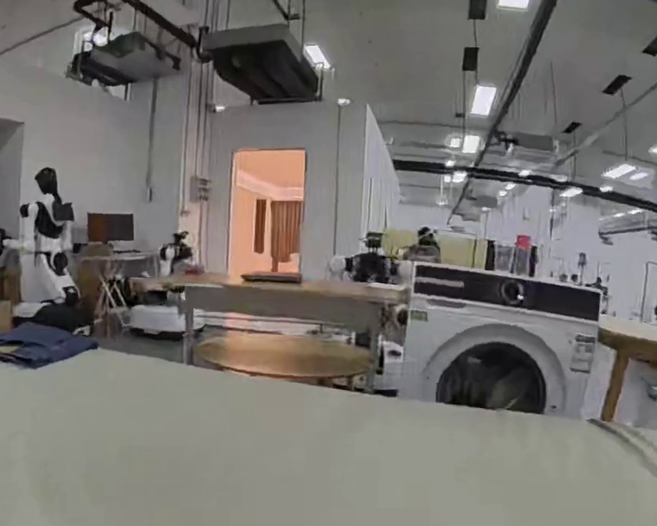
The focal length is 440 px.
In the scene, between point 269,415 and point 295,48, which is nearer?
point 269,415

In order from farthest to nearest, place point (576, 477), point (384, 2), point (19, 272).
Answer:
point (384, 2)
point (19, 272)
point (576, 477)

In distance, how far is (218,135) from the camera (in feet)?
21.836

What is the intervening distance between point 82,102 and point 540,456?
616.1 centimetres

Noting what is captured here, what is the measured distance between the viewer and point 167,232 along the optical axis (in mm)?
6066

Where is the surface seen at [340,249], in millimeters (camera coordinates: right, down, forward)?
(170, -196, 6457)

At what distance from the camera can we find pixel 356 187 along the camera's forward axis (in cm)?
643.2

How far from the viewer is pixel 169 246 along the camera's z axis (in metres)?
3.724

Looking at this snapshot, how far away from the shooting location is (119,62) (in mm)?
5269

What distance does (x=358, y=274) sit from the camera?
2.780 metres

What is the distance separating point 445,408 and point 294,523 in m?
0.517

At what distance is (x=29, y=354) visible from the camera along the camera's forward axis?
811mm

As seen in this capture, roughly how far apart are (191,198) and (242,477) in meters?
6.241

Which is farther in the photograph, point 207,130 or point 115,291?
point 207,130

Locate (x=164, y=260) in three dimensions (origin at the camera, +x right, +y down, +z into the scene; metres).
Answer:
(-1.403, -0.059, 3.691)

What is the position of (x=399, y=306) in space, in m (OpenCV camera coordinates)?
(0.222, 0.130, 1.381)

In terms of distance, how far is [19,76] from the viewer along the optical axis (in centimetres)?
407.1

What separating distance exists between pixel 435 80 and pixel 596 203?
13.083ft

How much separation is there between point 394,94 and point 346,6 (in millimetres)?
2508

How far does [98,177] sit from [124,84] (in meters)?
1.693

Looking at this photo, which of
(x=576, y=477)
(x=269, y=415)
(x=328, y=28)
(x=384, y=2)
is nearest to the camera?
(x=576, y=477)

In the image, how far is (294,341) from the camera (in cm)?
207.1

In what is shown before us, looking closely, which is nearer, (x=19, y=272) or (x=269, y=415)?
(x=269, y=415)
